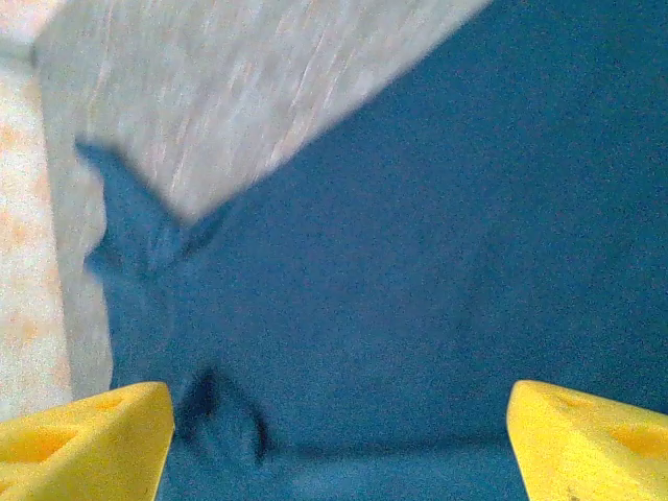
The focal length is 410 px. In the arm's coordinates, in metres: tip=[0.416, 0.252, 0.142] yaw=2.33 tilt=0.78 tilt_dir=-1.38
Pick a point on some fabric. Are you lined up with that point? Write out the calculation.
Fabric: at (460, 244)
Going straight down, the gripper lands at: (508, 312)
Error right in the picture ≈ -0.023 m
Error up in the picture ≈ 0.031 m
Picture right, in the arm's axes = (cos(yaw), sin(yaw)) = (cos(2.33), sin(2.33)) = (-0.688, 0.725)
Picture up, in the arm's axes = (-sin(yaw), cos(yaw)) = (-0.725, -0.688)
Move = error right × picture right + error up × picture up = -0.023 × (-0.688, 0.725) + 0.031 × (-0.725, -0.688) = (-0.007, -0.038) m
New position = tip + move = (0.416, 0.252) + (-0.007, -0.038) = (0.409, 0.214) m
Length of the move = √((-0.007)² + (-0.038)²) = 0.039 m
Lined up (within 0.02 m)? 0.039 ≥ 0.02, so no
